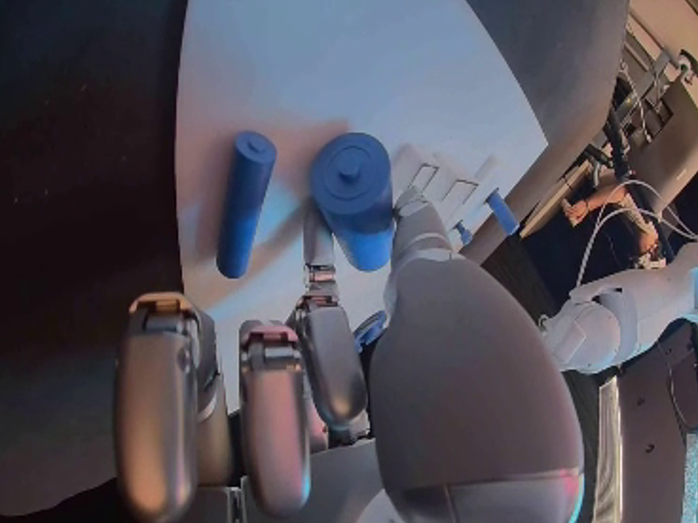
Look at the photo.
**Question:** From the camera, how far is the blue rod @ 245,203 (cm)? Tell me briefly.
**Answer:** Measured from the camera, the blue rod @ 245,203 is 7.9 centimetres away.

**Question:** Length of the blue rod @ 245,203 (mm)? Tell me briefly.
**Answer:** Measured end to end, the blue rod @ 245,203 is approximately 51 millimetres.

